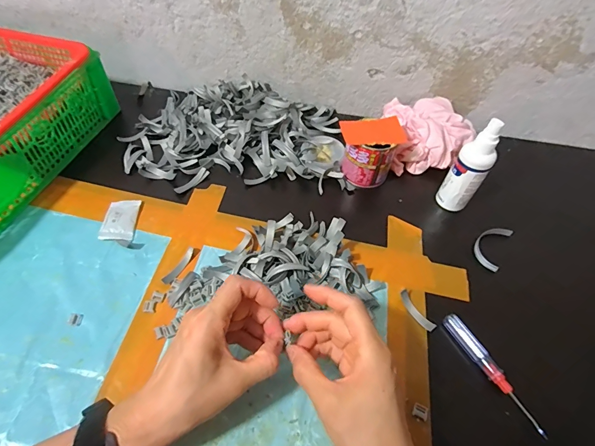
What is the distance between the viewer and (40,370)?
12.76 inches

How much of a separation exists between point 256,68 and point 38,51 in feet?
1.080

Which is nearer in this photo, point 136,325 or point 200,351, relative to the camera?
point 200,351

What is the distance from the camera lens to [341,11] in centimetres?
49.6

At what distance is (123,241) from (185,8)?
14.31 inches

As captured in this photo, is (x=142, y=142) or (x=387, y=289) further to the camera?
(x=142, y=142)

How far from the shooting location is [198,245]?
0.424m

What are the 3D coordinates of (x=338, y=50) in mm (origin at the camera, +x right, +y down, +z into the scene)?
(59, -259, 538)

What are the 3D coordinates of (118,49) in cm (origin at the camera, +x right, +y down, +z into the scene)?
(-30.8, -29.7, 58.9)

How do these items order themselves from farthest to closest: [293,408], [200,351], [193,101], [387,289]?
[193,101] > [387,289] > [293,408] > [200,351]

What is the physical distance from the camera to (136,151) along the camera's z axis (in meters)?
0.512

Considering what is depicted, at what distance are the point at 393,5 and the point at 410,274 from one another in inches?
13.91

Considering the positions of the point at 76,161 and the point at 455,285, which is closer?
the point at 455,285

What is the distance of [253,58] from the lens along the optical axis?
0.564 metres

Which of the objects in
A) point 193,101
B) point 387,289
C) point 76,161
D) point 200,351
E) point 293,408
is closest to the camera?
point 200,351

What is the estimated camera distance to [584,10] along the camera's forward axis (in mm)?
454

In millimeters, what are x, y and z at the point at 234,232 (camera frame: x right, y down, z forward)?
(-79, 11, 438)

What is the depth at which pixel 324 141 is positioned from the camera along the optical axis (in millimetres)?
540

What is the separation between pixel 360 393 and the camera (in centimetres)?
25.7

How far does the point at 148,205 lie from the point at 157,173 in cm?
5.7

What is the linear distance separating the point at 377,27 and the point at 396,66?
6.5 cm

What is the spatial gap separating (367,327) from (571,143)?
531 millimetres

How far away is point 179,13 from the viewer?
1.741 ft
